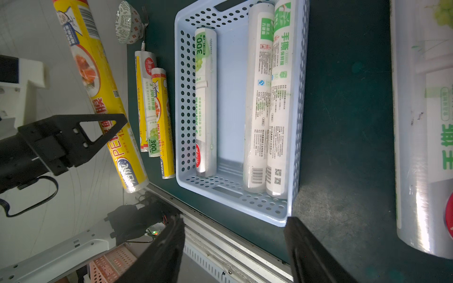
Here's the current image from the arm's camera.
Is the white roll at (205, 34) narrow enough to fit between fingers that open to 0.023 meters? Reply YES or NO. NO
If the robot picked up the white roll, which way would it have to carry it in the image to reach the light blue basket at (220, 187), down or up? down
